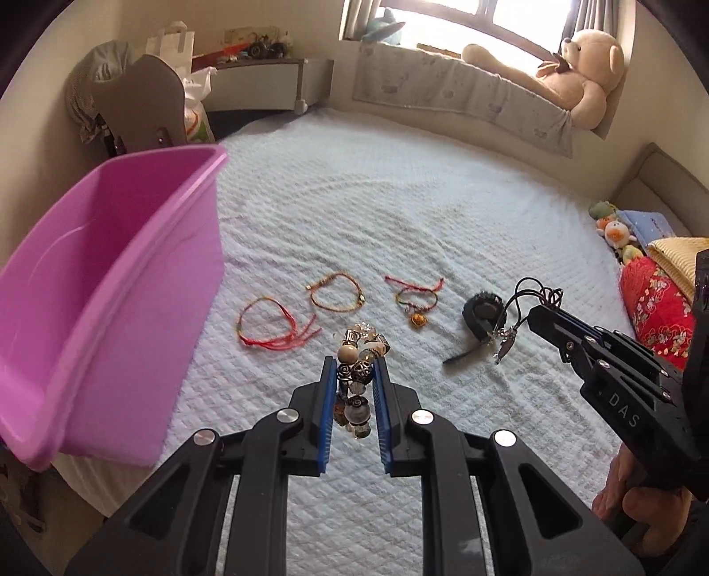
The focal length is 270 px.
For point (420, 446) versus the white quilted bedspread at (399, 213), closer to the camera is point (420, 446).
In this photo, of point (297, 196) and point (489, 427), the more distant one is point (297, 196).
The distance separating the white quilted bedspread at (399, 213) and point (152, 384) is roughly 500 mm.
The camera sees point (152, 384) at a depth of 189 mm.
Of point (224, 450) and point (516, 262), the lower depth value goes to point (224, 450).
